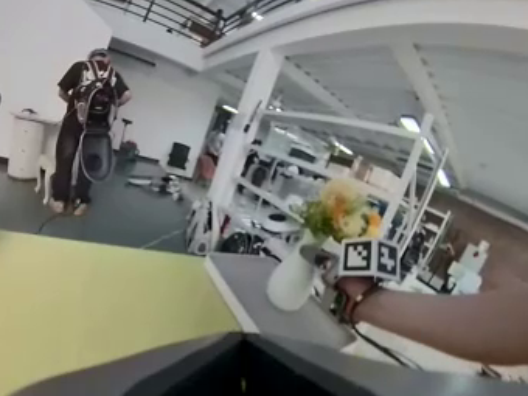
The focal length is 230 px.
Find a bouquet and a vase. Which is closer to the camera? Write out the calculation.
Bouquet: at (339, 216), depth ~ 44.9 cm
Vase: at (291, 281), depth ~ 52.3 cm
Comparison: 44.9 < 52.3
Closer to the camera: bouquet
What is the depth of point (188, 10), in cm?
366.3
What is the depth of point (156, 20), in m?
3.57
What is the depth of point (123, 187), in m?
3.22
